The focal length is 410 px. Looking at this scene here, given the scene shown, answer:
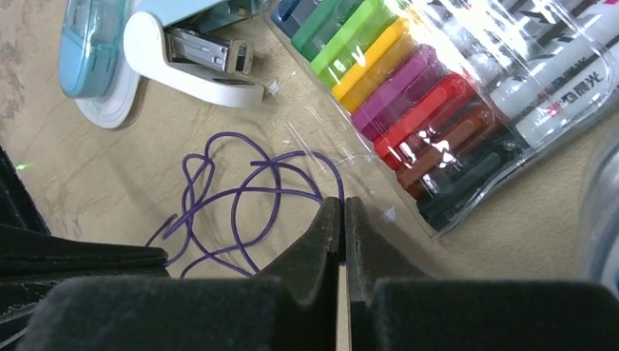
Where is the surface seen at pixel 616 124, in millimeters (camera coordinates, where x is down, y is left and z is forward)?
(-13, -80, 100)

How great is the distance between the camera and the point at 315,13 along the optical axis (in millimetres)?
139

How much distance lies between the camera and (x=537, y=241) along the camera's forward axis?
0.406 ft

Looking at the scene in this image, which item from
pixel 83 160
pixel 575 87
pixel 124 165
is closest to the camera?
pixel 575 87

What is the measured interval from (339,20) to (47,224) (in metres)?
0.29

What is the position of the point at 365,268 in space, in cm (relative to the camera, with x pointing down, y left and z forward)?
(1.9, -1.1, 8.2)

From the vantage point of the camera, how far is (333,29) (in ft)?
0.45

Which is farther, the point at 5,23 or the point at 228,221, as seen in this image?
the point at 5,23

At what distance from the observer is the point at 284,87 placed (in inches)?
6.72

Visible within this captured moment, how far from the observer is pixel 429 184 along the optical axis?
0.414 ft

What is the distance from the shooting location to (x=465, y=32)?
0.376ft

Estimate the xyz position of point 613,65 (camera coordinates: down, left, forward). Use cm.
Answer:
(-2.8, -7.6, 9.5)

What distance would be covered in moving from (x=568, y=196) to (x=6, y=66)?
36.2cm

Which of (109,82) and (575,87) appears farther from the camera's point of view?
(109,82)

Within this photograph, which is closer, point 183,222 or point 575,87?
point 575,87

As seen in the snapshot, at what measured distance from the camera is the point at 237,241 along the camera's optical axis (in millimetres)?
204

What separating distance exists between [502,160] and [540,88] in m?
0.02

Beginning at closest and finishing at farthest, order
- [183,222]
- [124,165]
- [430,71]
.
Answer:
[430,71]
[183,222]
[124,165]

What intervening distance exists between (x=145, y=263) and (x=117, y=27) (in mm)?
121

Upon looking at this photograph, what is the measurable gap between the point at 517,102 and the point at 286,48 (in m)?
0.09

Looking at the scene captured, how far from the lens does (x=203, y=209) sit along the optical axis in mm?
214

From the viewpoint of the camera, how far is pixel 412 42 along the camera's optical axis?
12.3 centimetres

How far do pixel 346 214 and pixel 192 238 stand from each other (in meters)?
0.13
